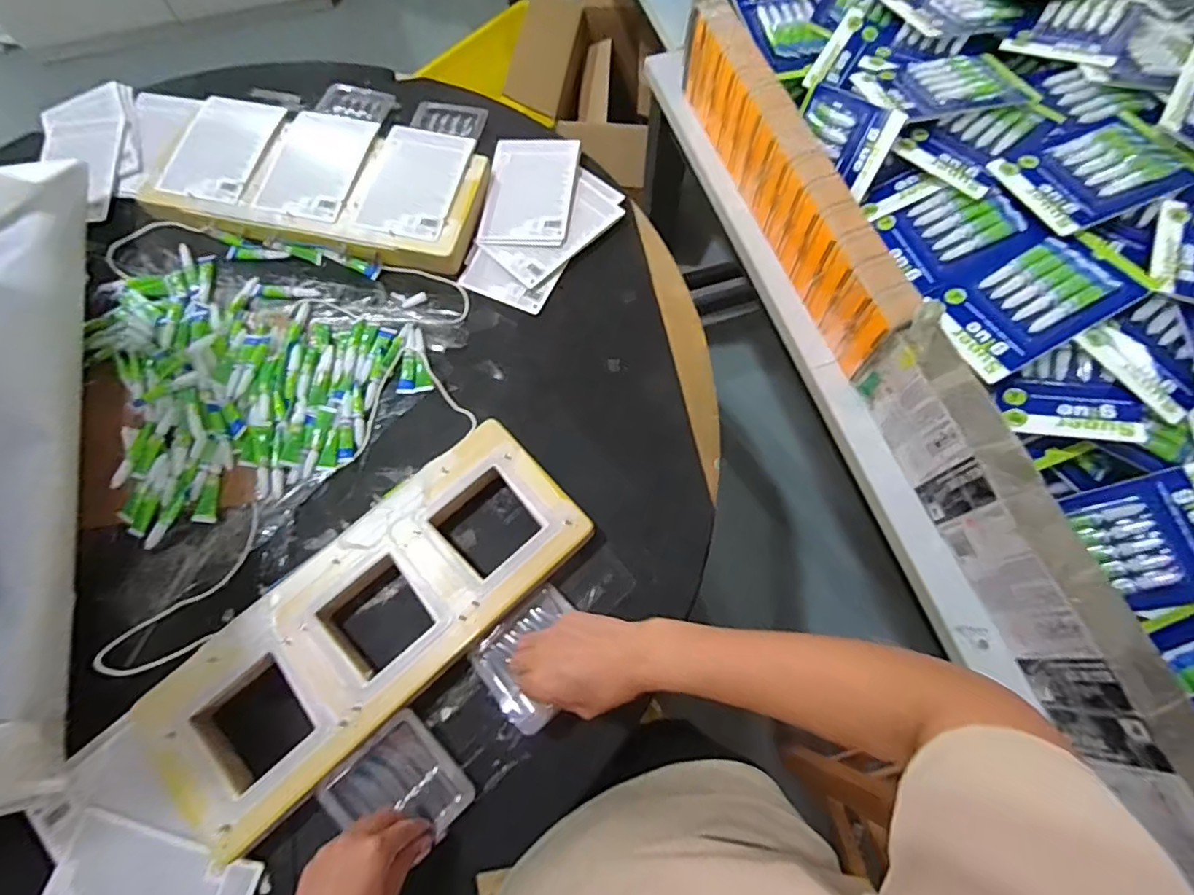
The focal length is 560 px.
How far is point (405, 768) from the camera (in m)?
0.492
